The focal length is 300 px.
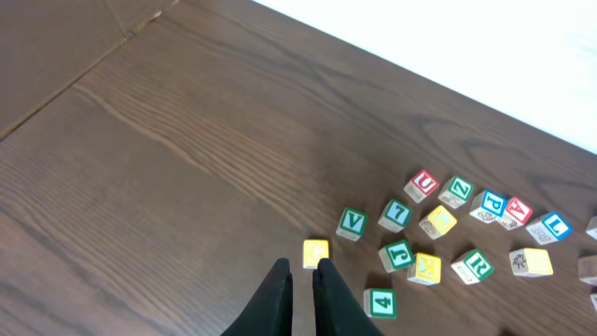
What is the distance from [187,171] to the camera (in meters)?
0.442

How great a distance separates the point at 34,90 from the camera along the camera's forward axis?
18.13 inches

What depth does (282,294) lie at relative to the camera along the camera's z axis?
0.072 metres

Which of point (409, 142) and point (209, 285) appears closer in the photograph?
point (209, 285)

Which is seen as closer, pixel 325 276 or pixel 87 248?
pixel 325 276

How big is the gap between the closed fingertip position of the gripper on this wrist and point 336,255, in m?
0.318

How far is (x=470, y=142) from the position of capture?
0.487 metres

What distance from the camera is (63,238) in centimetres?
39.2

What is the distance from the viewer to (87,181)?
42.7 cm

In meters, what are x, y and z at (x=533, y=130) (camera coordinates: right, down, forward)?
(0.391, -0.064, 0.503)

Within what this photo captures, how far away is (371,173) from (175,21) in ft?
1.539

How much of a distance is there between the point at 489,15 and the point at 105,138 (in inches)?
23.05

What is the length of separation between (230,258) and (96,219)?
0.191 meters

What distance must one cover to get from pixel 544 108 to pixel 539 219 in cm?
18.8

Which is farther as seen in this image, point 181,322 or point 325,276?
point 181,322

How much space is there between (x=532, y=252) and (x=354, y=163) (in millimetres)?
254

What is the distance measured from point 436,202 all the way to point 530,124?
0.785ft

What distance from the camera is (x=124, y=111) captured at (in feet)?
1.581

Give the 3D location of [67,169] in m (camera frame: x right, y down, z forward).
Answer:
(-0.338, 0.001, 0.435)

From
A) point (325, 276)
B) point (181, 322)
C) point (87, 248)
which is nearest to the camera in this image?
point (325, 276)

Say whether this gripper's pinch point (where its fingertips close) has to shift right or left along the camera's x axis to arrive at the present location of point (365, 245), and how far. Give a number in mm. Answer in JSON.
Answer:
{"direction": "right", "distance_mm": 88}

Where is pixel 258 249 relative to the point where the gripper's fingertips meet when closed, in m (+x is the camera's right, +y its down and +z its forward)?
(-0.054, 0.073, 0.302)

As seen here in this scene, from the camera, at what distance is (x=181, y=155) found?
453mm

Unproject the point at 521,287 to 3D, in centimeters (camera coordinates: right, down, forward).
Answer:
(28.9, 15.6, 39.1)

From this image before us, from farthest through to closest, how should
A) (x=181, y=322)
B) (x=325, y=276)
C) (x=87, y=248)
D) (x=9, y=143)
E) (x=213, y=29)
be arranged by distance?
1. (x=213, y=29)
2. (x=9, y=143)
3. (x=87, y=248)
4. (x=181, y=322)
5. (x=325, y=276)

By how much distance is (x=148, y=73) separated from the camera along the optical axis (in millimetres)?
519

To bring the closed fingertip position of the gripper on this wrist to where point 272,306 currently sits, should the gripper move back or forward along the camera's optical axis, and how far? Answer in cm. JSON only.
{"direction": "back", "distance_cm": 3.1}
